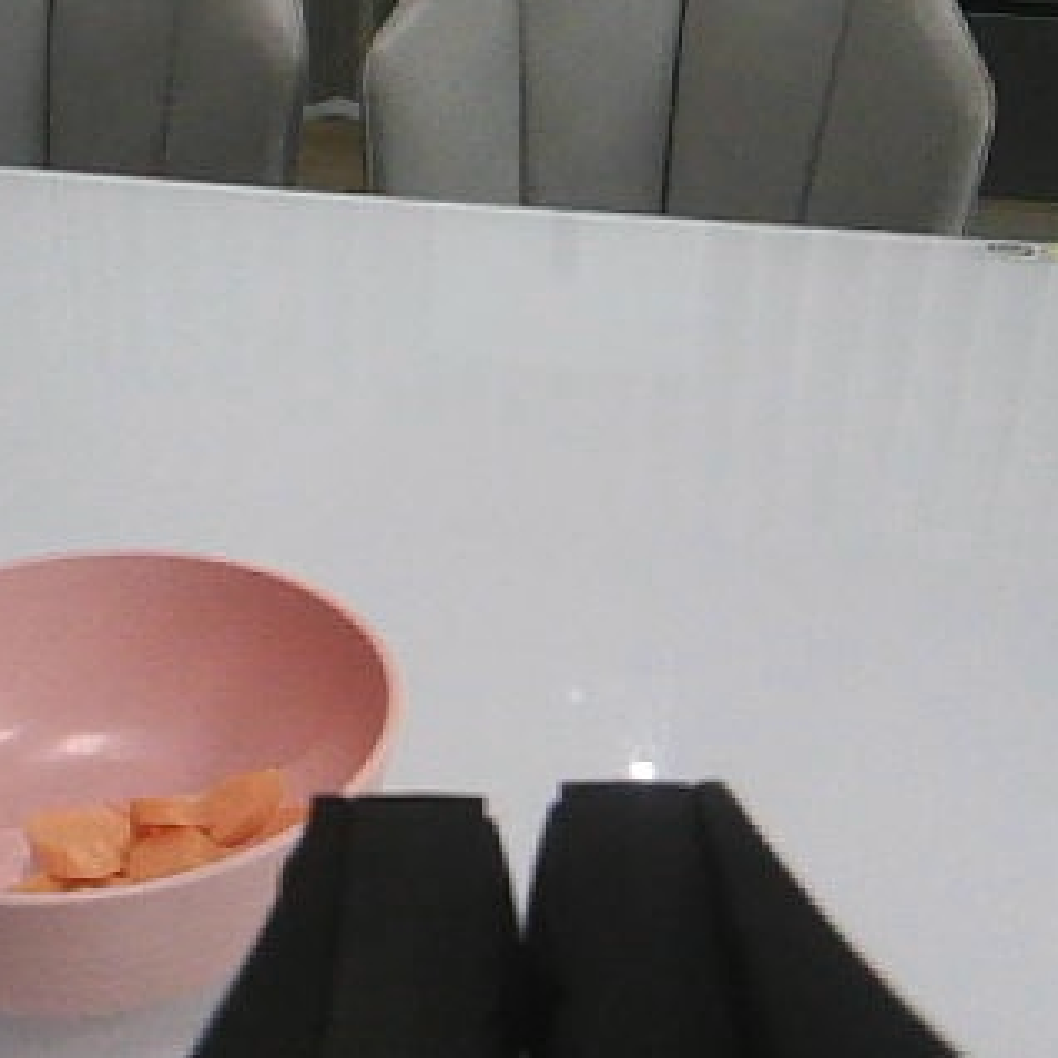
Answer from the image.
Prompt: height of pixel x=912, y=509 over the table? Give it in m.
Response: 0.000 m.

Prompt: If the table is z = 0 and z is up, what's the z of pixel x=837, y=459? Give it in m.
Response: 0.000 m.

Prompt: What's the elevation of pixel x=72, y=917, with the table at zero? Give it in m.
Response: 0.057 m.

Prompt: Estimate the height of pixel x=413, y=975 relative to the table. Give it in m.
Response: 0.196 m.

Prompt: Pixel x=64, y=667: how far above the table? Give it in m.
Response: 0.032 m.

